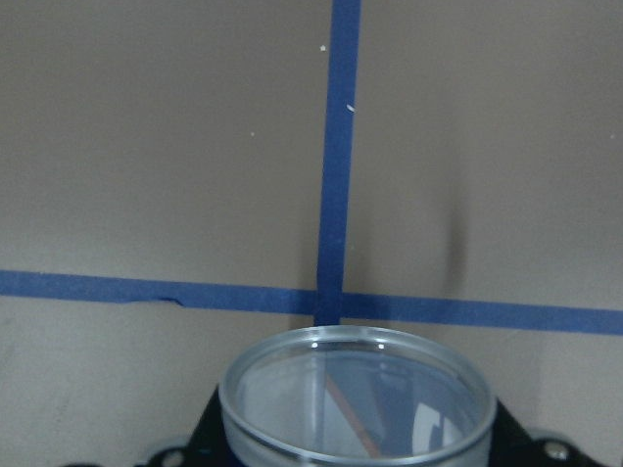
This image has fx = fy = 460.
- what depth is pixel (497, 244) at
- ~16.5 cm
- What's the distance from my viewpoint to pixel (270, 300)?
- ~16.8 cm
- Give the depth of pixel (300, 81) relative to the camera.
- ~15.8 cm
